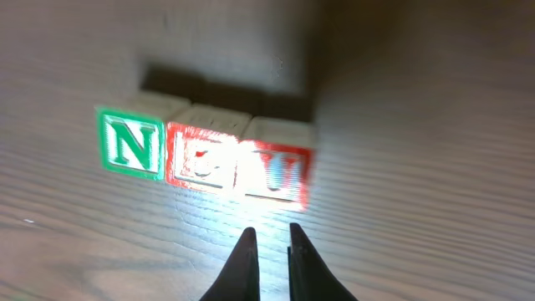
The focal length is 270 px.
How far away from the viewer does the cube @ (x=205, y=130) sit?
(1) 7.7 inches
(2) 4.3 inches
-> (2) 4.3 inches
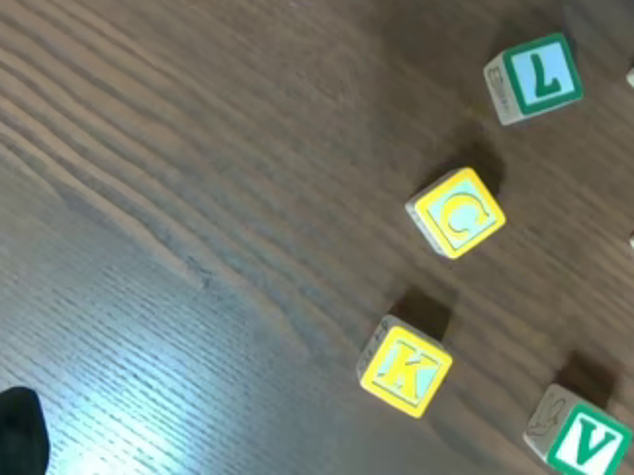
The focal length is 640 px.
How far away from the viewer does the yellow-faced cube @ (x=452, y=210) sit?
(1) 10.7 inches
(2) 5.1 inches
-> (1) 10.7 inches
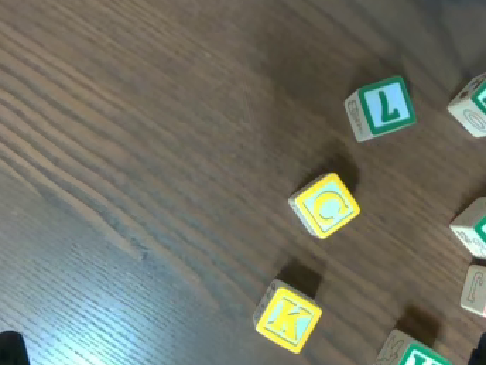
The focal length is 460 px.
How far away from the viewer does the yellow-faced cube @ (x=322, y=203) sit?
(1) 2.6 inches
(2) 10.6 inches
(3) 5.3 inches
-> (2) 10.6 inches
